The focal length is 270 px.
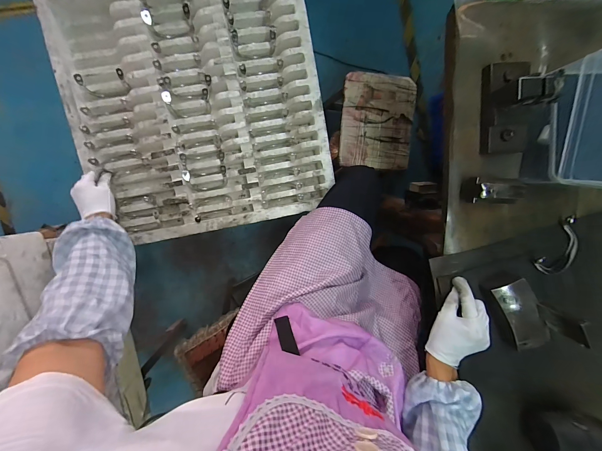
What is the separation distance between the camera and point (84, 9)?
1.870 feet

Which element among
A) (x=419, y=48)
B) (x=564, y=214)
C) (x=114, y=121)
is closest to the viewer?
(x=564, y=214)

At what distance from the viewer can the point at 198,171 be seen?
63.8cm

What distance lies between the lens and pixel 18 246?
44.5cm

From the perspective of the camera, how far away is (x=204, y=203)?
65.4 centimetres

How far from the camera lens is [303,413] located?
0.252 meters

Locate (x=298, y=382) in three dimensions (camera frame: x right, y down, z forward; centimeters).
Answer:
(-0.3, 16.7, 28.5)

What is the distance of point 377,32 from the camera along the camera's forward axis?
120.0cm

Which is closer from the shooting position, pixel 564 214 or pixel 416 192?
pixel 564 214

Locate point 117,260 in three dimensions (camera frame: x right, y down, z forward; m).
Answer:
(-0.316, 0.060, 0.462)

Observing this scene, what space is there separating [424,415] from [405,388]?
4.1 centimetres

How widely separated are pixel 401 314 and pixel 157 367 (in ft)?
3.488

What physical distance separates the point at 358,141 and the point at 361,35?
0.740 meters

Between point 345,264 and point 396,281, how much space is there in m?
0.219

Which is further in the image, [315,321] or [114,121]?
[114,121]

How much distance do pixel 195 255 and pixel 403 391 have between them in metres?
1.029

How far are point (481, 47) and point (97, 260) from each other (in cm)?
68.9

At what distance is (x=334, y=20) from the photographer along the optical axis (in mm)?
1185

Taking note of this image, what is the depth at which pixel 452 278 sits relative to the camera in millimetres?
453

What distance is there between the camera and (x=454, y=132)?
0.424m

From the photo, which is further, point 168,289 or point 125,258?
point 168,289

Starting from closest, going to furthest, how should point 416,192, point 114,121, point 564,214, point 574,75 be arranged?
point 574,75 → point 564,214 → point 114,121 → point 416,192

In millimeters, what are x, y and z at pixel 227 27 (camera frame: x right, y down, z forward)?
(-160, -429, 580)
